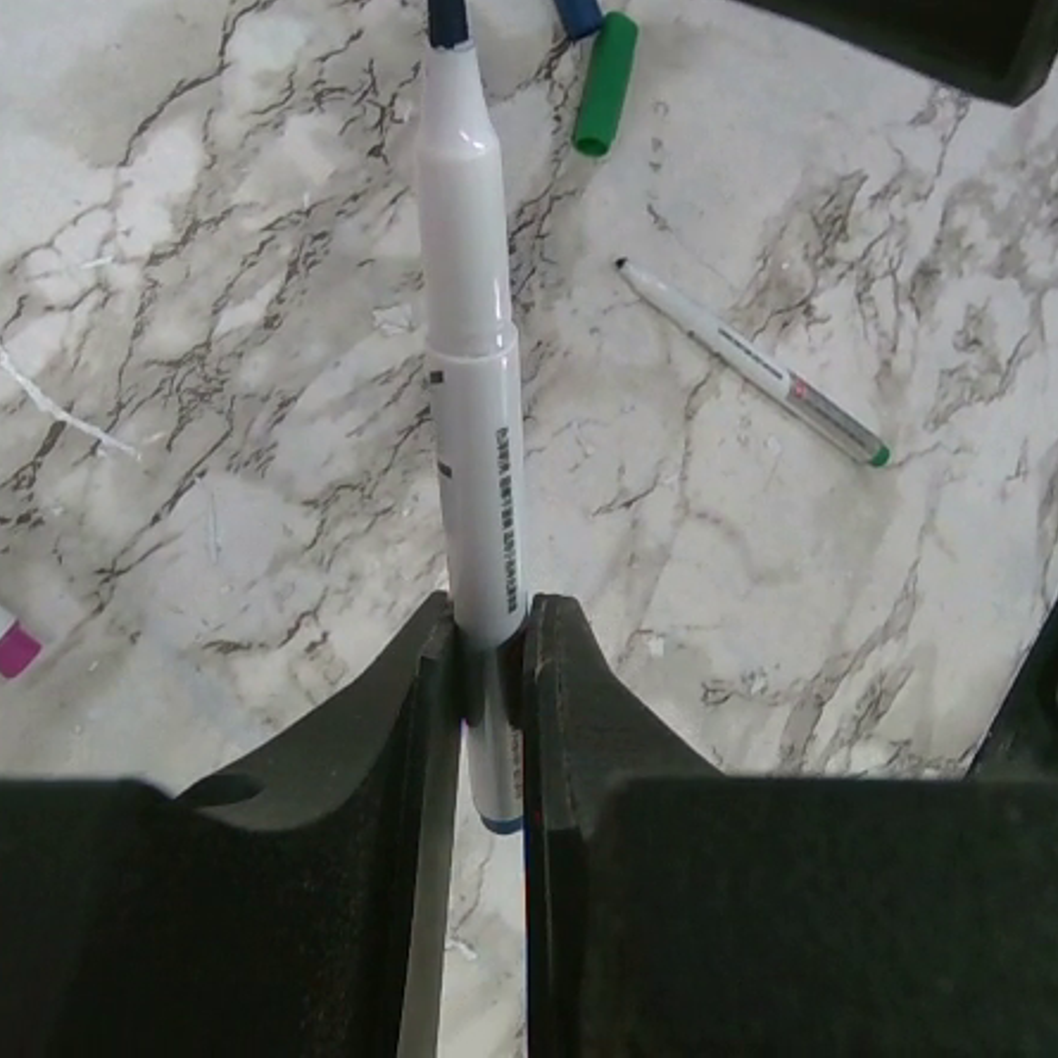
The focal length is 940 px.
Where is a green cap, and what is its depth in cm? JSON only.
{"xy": [612, 60], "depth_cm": 27.1}
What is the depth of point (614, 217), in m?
0.280
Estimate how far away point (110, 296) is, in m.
0.201
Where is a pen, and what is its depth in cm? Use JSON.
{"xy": [785, 391], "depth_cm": 30.6}
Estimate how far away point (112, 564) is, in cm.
19.8
